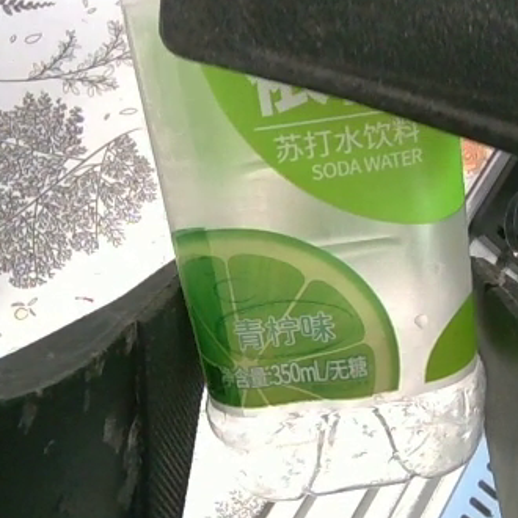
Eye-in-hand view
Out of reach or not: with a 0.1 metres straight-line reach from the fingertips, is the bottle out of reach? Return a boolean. False
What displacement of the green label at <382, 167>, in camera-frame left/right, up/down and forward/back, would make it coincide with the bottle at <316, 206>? Left 0.011 metres, down 0.007 metres, forward 0.002 metres.
